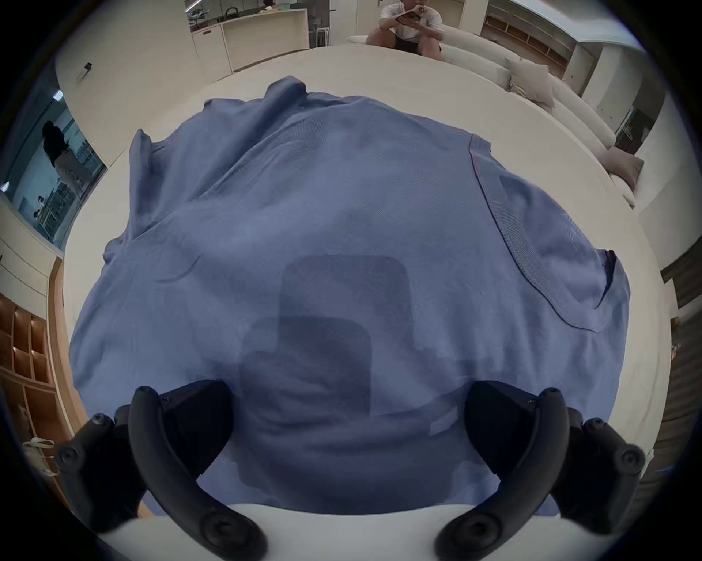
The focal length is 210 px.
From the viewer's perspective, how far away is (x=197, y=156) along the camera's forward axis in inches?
5.38
